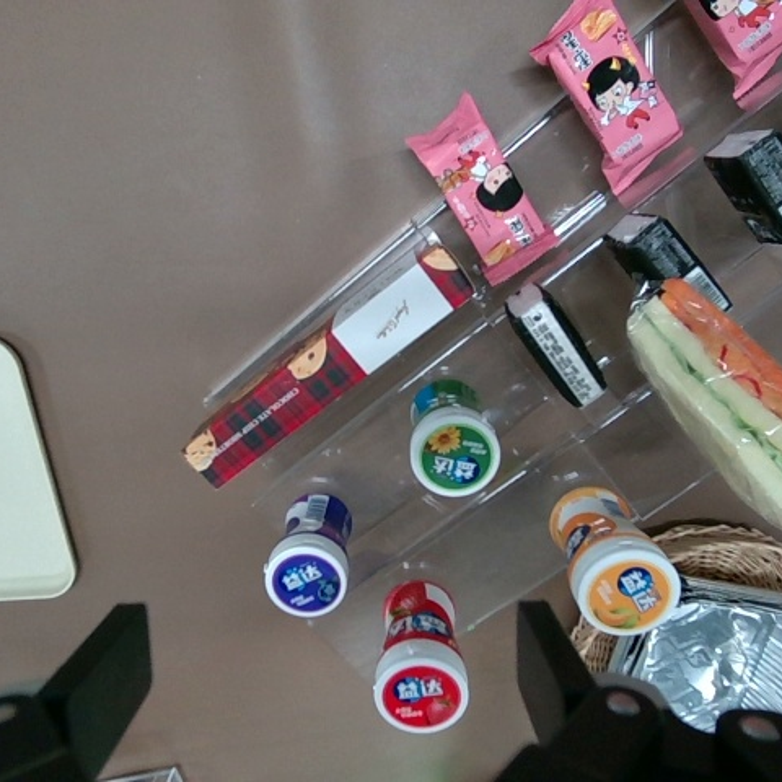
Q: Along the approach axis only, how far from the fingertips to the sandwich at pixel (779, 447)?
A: 157 mm.
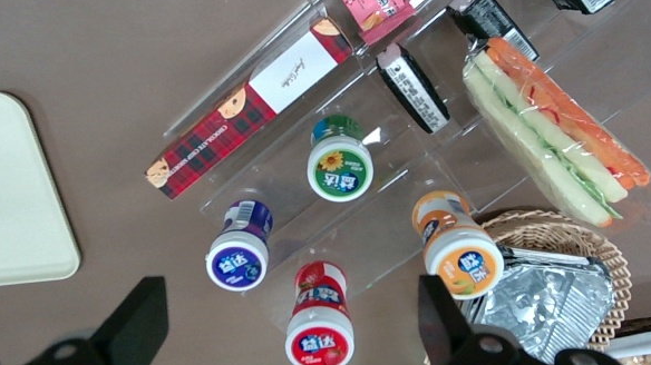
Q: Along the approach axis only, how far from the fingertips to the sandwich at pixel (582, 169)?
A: 132 mm.
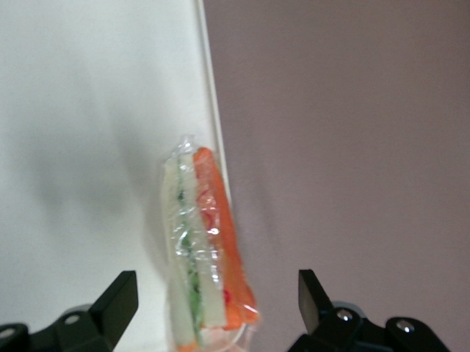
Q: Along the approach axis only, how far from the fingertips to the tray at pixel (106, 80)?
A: 101 mm.
